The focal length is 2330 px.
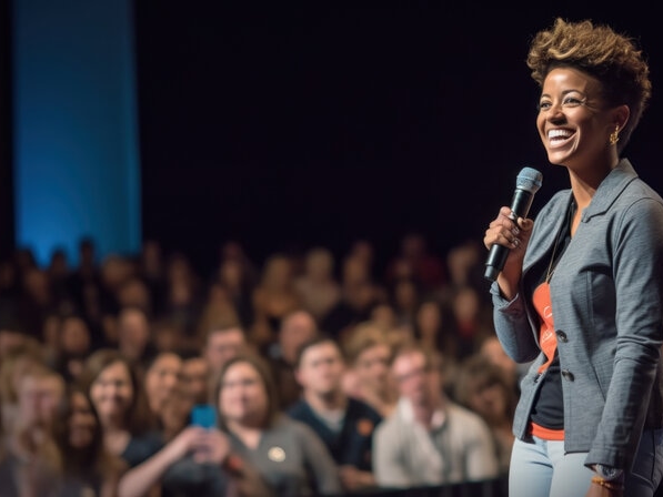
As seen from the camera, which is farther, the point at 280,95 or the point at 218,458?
the point at 280,95

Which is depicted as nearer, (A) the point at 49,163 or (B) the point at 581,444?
(B) the point at 581,444

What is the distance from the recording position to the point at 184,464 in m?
8.11

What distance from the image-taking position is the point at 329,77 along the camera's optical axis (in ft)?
79.5

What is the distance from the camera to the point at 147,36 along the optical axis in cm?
2390

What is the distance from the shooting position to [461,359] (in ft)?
42.5

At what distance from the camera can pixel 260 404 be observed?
340 inches

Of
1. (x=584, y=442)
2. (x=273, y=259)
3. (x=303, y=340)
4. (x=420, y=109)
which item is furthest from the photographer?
(x=420, y=109)

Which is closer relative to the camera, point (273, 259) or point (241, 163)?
point (273, 259)

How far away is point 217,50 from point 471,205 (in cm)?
347

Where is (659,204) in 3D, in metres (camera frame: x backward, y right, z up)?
(-3.67, 0.52, 0.07)

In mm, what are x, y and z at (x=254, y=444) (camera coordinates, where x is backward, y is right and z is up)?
(-8543, -280, -717)

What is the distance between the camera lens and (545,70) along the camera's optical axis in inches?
154

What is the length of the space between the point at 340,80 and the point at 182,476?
1626 centimetres

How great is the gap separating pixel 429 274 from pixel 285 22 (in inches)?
247

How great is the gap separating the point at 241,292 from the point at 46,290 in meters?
1.49

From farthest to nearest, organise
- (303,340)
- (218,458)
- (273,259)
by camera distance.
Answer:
(273,259) > (303,340) > (218,458)

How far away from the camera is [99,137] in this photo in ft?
76.8

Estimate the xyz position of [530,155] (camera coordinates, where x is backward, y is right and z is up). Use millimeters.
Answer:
(-18554, 1583, 738)

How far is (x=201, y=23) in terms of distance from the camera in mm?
24171

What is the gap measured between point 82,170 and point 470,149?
416 centimetres

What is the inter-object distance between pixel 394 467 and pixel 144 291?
247 inches

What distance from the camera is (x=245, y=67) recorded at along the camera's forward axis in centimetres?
2439
